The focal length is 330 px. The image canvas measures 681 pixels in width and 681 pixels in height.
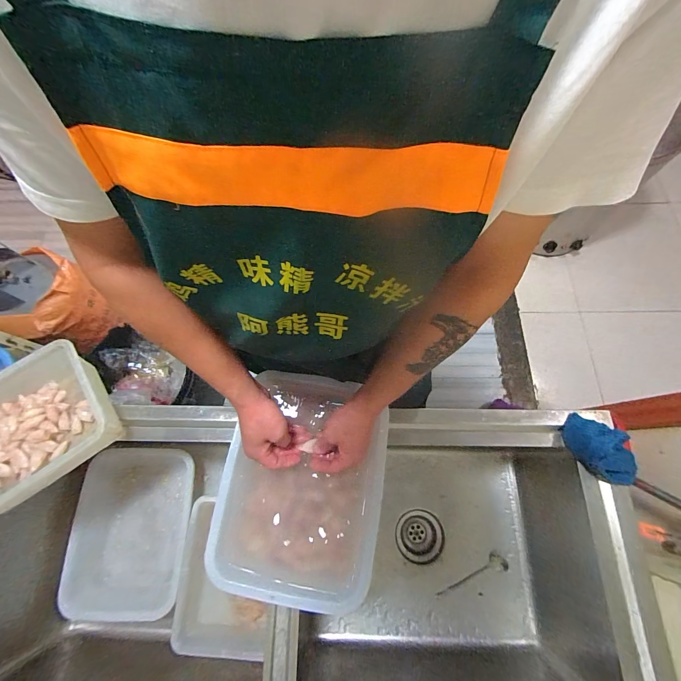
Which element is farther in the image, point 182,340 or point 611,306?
point 611,306

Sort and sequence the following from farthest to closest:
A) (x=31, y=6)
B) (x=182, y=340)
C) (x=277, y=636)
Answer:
(x=277, y=636), (x=182, y=340), (x=31, y=6)

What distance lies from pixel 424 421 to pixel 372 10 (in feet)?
1.966

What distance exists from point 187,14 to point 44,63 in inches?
3.22

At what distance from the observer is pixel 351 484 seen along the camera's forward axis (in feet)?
1.836

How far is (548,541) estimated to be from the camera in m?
0.685

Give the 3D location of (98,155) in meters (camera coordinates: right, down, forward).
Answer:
(-0.156, -0.119, 0.210)

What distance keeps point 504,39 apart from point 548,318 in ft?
5.304

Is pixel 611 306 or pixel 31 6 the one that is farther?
pixel 611 306

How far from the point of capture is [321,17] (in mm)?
147

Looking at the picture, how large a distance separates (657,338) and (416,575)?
64.98 inches

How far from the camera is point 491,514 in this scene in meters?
0.789

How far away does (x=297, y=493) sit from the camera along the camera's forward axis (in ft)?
1.847

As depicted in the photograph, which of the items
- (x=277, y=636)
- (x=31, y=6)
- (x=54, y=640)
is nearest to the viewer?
(x=31, y=6)

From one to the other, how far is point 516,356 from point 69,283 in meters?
1.726

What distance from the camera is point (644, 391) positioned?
4.905ft

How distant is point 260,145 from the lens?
19.3 centimetres

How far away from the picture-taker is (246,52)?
6.22 inches

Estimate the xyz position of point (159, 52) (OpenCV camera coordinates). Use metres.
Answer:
(-0.088, -0.140, 0.158)

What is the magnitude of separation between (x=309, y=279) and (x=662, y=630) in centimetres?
78.0

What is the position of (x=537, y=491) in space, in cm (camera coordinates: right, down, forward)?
(43.8, 33.6, 72.2)

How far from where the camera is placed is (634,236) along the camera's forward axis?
1.768 metres

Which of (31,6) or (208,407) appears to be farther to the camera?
(208,407)
